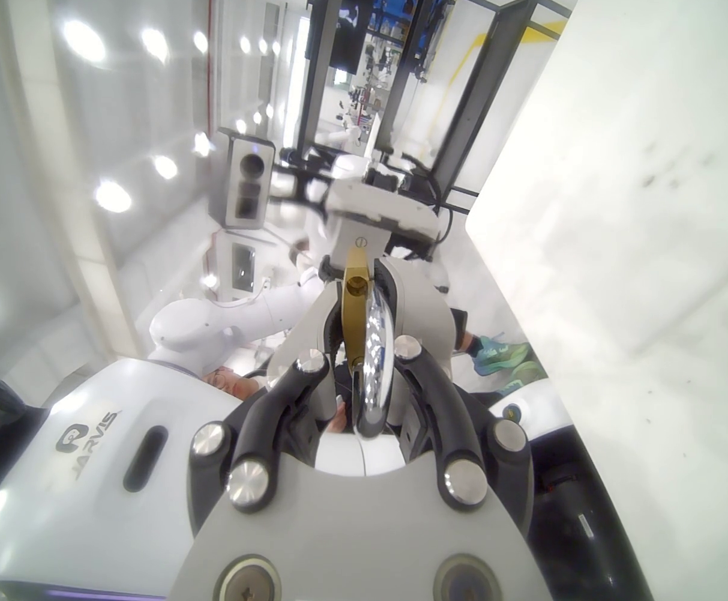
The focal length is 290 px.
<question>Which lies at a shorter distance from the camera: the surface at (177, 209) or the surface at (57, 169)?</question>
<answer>Going with the surface at (57, 169).</answer>
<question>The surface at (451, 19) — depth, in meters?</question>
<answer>It's 3.18 meters away.</answer>
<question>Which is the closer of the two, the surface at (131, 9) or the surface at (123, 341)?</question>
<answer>The closer one is the surface at (131, 9).</answer>
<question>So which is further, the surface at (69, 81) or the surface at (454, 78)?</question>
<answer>That's the surface at (454, 78).</answer>
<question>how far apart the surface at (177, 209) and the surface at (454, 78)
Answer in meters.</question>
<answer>It comes to 4.01 meters.</answer>
